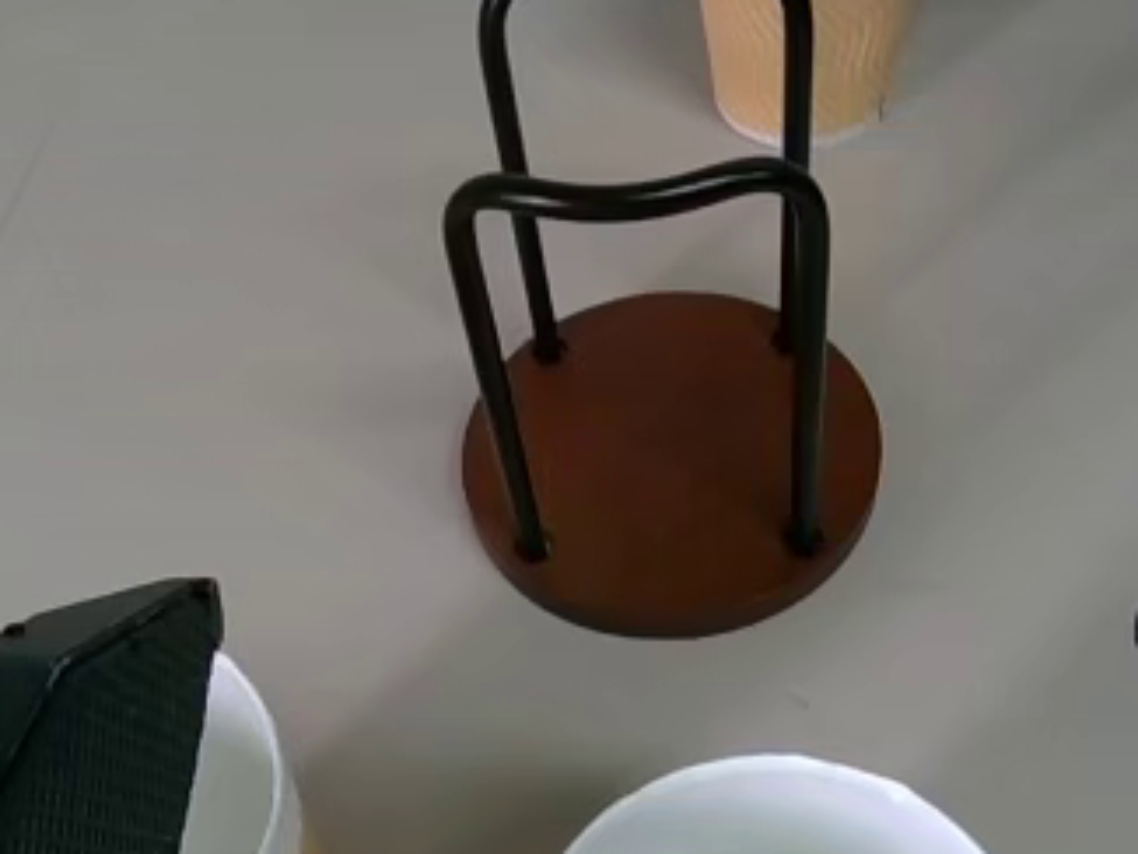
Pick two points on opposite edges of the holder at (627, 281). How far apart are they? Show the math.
True span ≈ 6.9 cm
Opposite edges: (460, 308), (827, 250)
Apparent span = sqrt((827 - 460)^2 + (308 - 250)^2) = 372 px
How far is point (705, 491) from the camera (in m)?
0.338
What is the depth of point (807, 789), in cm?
21.7
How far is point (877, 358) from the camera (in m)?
0.366
